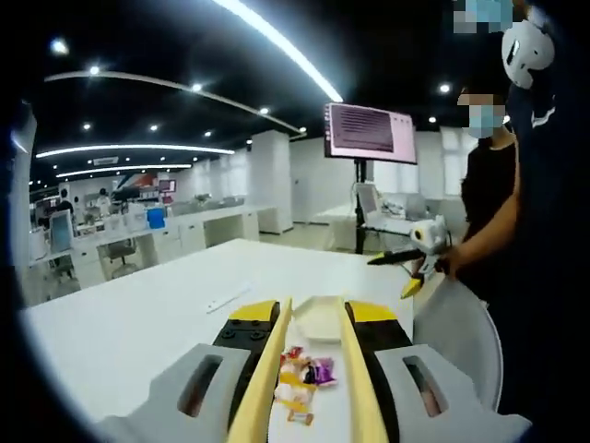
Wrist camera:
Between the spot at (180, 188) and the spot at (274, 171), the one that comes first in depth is the spot at (274, 171).
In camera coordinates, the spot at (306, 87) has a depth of 286 centimeters.
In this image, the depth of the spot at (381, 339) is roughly 7 centimeters.
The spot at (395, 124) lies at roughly 102 centimeters from the camera.
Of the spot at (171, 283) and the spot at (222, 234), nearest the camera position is the spot at (171, 283).
